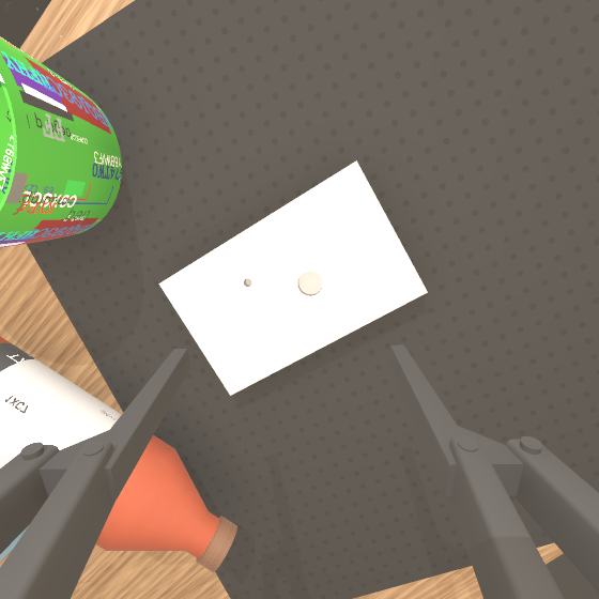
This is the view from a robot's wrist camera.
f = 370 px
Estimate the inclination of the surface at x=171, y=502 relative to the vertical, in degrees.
27

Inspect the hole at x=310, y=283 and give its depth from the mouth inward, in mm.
6

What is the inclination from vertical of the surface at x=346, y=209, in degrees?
90

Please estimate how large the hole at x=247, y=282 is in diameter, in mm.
5

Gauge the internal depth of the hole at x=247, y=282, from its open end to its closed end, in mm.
6

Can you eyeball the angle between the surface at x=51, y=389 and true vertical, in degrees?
3

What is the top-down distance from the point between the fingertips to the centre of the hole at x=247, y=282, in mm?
41

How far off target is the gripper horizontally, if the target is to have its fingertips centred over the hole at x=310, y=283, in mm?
16

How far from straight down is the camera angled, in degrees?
13

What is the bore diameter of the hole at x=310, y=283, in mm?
16

